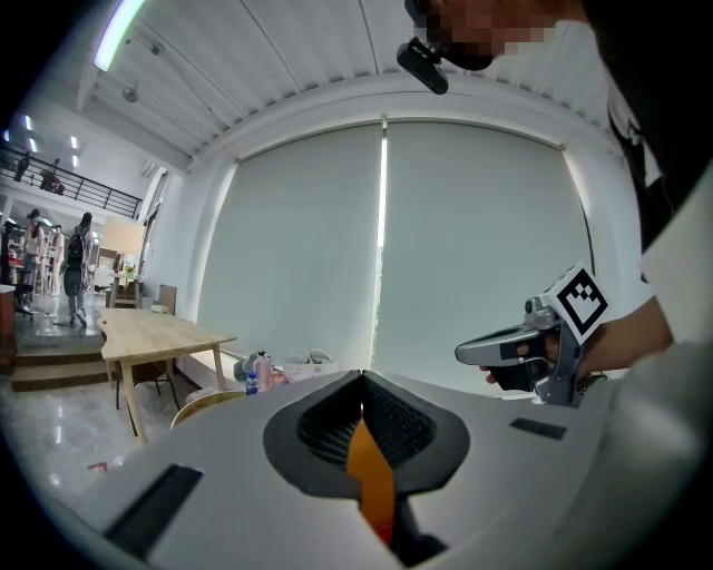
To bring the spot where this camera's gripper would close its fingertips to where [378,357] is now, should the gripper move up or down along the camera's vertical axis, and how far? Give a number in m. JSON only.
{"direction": "down", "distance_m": 0.357}

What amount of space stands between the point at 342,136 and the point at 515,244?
5.066ft

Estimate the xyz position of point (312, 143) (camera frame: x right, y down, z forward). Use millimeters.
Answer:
(-425, -1301, 1212)

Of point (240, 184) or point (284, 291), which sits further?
point (240, 184)

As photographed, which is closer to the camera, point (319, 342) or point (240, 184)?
point (319, 342)

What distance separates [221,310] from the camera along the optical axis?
1.273 meters

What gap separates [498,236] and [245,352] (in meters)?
2.006

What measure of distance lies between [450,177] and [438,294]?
0.791 metres

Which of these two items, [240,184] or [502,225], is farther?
[240,184]

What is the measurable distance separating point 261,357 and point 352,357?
580mm

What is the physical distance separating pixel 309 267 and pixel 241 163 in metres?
1.678

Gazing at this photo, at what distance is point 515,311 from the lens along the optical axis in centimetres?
79.1

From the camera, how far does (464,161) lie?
2.991 ft

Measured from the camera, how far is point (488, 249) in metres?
0.853

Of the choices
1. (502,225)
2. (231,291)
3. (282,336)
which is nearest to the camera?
(502,225)

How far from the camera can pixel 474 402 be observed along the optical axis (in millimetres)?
62

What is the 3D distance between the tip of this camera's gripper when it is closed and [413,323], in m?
0.875

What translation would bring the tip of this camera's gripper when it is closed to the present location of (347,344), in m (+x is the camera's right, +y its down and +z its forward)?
(-0.089, 0.305, 0.920)

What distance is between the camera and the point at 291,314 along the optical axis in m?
1.113

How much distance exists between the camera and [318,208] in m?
1.127

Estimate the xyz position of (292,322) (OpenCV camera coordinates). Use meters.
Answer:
(-0.465, 0.239, 1.108)

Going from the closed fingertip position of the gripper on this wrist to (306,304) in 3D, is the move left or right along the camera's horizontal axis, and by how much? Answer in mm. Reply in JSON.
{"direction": "left", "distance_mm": 360}

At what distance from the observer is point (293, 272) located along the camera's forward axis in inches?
44.52

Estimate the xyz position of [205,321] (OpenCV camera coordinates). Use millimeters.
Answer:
(-1532, 333, 1317)

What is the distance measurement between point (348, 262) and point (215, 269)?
1339mm

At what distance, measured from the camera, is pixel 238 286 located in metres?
1.238

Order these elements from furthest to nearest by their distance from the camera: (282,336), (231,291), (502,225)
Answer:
(231,291) > (282,336) > (502,225)
